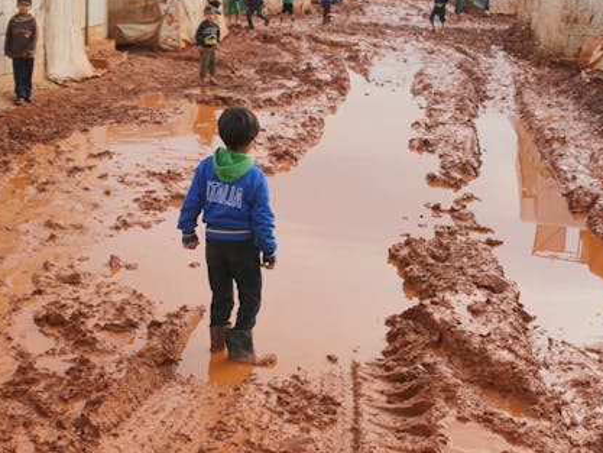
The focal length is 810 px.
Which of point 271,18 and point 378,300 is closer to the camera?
point 378,300

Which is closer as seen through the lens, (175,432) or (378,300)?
(175,432)

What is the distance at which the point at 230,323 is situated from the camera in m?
5.01

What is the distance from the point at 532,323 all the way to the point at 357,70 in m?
11.2

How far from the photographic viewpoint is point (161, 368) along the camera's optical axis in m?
4.57

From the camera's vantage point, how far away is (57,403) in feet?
13.3

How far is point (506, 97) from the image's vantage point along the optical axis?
14.5m

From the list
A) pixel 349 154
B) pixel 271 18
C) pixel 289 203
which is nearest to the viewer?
pixel 289 203

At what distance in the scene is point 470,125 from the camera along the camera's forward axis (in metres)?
11.6

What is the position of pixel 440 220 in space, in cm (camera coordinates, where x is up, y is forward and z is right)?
(5, 759, 128)

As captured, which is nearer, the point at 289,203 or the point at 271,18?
the point at 289,203

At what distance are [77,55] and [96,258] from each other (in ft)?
26.0

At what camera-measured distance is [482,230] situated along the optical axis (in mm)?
7439

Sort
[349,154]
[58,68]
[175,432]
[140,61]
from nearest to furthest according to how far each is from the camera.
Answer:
[175,432] → [349,154] → [58,68] → [140,61]

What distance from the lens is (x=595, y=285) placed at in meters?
6.57

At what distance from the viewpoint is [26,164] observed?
8241 mm

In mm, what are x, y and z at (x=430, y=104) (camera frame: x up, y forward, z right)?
(1906, 12908, 2012)

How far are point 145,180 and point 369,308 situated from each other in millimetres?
3308

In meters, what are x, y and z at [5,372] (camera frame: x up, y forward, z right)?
(-0.80, 4.36, -1.63)

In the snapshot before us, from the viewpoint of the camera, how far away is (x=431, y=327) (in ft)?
17.2

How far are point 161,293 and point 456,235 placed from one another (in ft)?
9.27

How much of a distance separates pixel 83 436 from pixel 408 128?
8.38 m

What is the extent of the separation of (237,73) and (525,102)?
5004 mm
